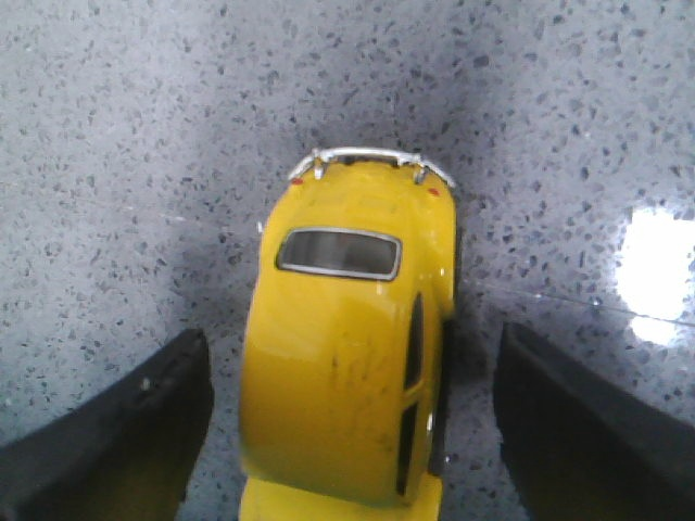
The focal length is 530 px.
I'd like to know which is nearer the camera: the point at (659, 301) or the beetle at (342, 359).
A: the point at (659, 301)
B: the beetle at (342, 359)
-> B
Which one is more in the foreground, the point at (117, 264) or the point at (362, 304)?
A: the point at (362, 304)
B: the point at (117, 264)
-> A
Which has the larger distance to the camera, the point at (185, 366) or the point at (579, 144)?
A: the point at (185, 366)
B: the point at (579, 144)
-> B
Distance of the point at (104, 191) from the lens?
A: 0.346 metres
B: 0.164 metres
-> B
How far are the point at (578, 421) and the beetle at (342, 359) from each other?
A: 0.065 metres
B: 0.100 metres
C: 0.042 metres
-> C
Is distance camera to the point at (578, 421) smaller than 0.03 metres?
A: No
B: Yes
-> A
